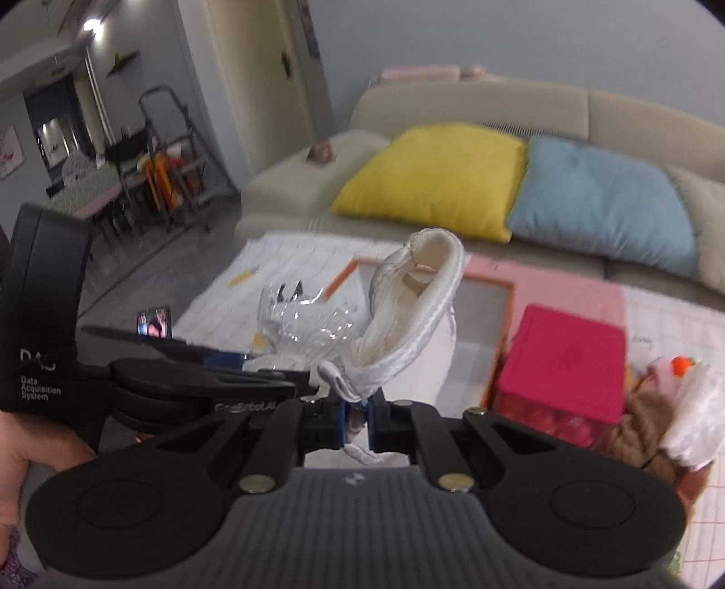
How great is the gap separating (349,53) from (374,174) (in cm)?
110.4

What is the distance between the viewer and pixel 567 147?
65.5 centimetres

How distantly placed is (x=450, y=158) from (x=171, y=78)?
98.87 inches

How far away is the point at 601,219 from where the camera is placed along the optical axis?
0.486 metres

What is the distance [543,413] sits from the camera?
0.857ft

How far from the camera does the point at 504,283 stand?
0.366m

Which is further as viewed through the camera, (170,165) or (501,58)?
(170,165)

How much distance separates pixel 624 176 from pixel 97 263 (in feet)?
11.755

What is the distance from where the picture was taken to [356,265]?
464mm

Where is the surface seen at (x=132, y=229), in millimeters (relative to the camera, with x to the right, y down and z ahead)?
(-2281, -772, 2839)

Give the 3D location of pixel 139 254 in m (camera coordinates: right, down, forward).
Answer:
(-1.723, -0.404, 2.266)

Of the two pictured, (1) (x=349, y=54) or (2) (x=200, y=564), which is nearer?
(2) (x=200, y=564)

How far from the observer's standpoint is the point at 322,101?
2.675m

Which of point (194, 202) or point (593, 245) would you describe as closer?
point (593, 245)

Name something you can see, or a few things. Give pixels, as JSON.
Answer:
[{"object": "cream pouch", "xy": [417, 298]}]

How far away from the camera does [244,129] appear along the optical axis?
2.290 metres

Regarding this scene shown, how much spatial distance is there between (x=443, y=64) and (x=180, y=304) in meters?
1.698

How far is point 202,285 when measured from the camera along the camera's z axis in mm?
1650
